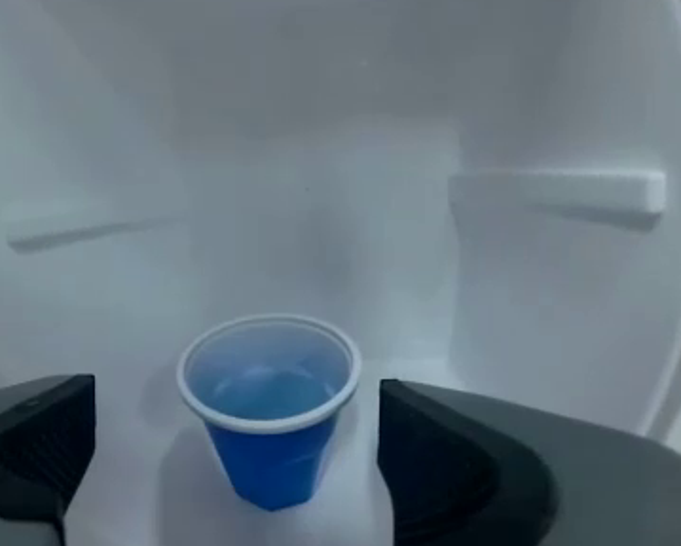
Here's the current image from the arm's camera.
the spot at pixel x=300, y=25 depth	15.5 cm.
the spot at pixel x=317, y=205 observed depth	19.7 cm.
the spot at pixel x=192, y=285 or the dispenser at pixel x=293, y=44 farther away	The spot at pixel x=192, y=285.
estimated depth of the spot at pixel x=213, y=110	16.6 cm.
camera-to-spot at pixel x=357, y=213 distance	20.2 cm.
